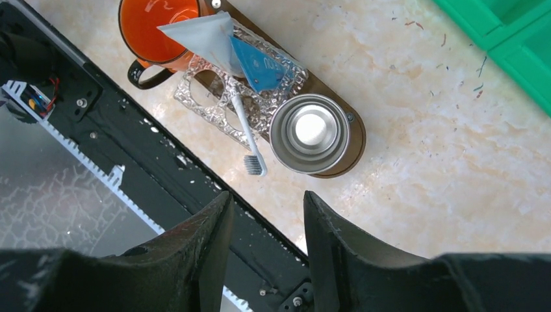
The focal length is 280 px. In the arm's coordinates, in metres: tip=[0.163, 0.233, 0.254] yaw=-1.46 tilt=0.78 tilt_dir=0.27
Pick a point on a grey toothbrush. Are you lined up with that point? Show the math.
Grey toothbrush: at (255, 165)
Spot straight below the gripper: (291, 165)
Offset right in the picture ≈ -0.028 m
Offset up in the picture ≈ 0.004 m
Picture right, in the arm's axes = (cos(yaw), sin(yaw)) = (cos(-1.46), sin(-1.46)) = (0.111, -0.994)
Picture up, in the arm's axes = (-sin(yaw), cos(yaw)) = (0.994, 0.111)
Move = offset right × picture right + offset up × picture up = -0.028 × (0.111, -0.994) + 0.004 × (0.994, 0.111) = (0.001, 0.028) m
New position = tip + move = (0.163, 0.233) + (0.001, 0.028) = (0.164, 0.261) m
Distance to move = √(0.001² + 0.028²) = 0.028 m
Lined up (within 0.02 m)? 0.028 ≥ 0.02, so no
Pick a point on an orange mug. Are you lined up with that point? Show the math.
Orange mug: at (144, 14)
Spot straight below the gripper: (291, 165)
Offset right in the picture ≈ -0.162 m
Offset up in the picture ≈ 0.157 m
Picture right, in the arm's axes = (cos(yaw), sin(yaw)) = (cos(-1.46), sin(-1.46)) = (0.111, -0.994)
Picture up, in the arm's axes = (-sin(yaw), cos(yaw)) = (0.994, 0.111)
Move = offset right × picture right + offset up × picture up = -0.162 × (0.111, -0.994) + 0.157 × (0.994, 0.111) = (0.138, 0.178) m
New position = tip + move = (0.163, 0.233) + (0.138, 0.178) = (0.301, 0.411) m
Distance to move = √(0.138² + 0.178²) = 0.225 m
Lined up (within 0.02 m)? 0.225 ≥ 0.02, so no
